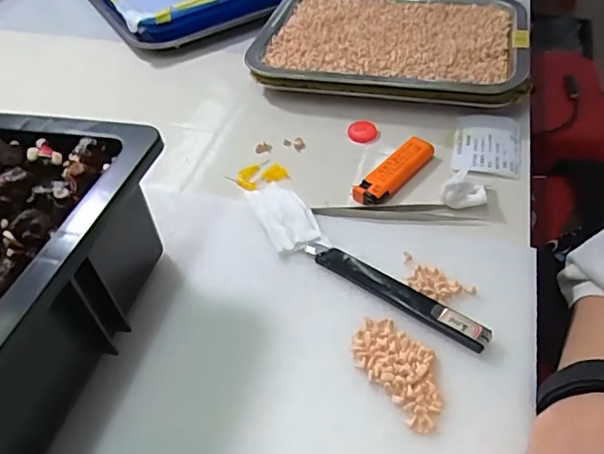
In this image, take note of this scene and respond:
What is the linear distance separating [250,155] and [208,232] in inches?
3.74

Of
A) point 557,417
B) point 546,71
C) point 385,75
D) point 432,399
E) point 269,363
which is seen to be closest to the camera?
point 557,417

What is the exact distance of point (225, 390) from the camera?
0.301 meters

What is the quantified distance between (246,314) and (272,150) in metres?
0.167

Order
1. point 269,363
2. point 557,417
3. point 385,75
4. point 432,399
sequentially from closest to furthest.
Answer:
point 557,417 < point 432,399 < point 269,363 < point 385,75

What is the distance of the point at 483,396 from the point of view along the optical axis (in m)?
0.281

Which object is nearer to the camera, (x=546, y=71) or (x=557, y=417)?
(x=557, y=417)

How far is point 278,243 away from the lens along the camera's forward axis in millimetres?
367

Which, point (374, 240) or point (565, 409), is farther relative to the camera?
point (374, 240)

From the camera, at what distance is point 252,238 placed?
1.229 ft

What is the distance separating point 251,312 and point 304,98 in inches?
8.96

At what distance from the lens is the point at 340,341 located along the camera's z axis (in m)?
0.316

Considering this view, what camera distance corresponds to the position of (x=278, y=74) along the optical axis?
0.468 metres

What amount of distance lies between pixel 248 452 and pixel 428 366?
10.7 centimetres

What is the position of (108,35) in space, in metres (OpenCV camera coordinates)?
(-0.219, -0.219, 0.612)

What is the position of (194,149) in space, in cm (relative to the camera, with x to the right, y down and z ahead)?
(-9.2, -6.7, 46.2)

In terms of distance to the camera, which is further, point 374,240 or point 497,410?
point 374,240

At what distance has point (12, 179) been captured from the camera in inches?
12.04

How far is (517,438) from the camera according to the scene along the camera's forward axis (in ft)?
0.858

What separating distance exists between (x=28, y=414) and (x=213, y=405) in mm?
93

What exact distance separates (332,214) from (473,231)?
4.06 inches

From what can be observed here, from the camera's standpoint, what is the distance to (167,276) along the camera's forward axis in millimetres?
361

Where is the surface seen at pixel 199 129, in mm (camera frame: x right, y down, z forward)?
(-92, -89, 481)
